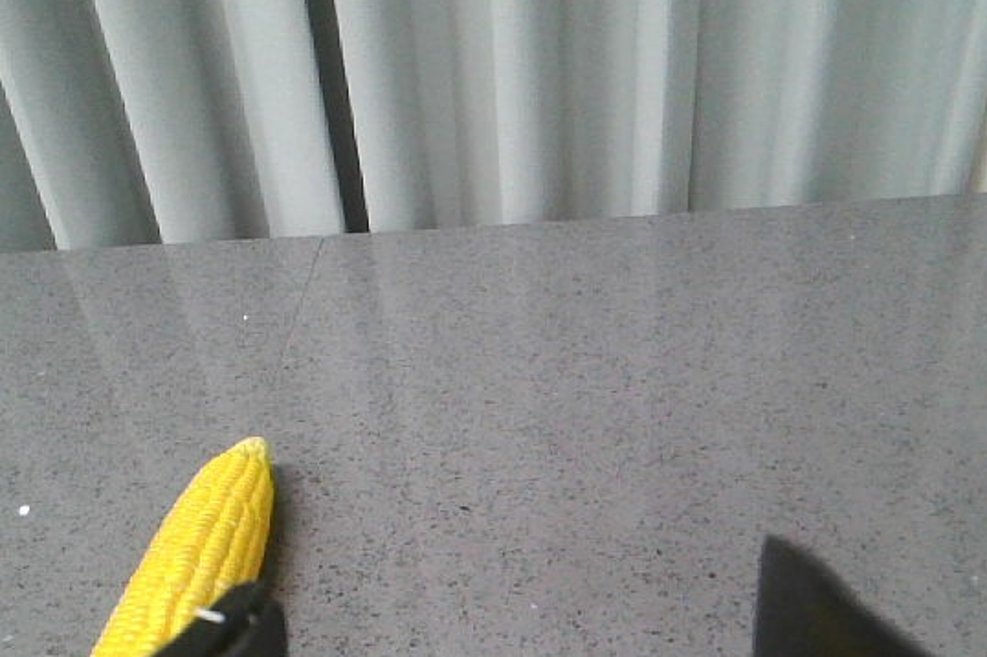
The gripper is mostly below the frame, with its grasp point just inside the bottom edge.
the corn forward offset from the jaw tips along the approach axis (centimeters): 23.0
the corn lateral position vs fingertips (centimeters; count left as positive): 13.0
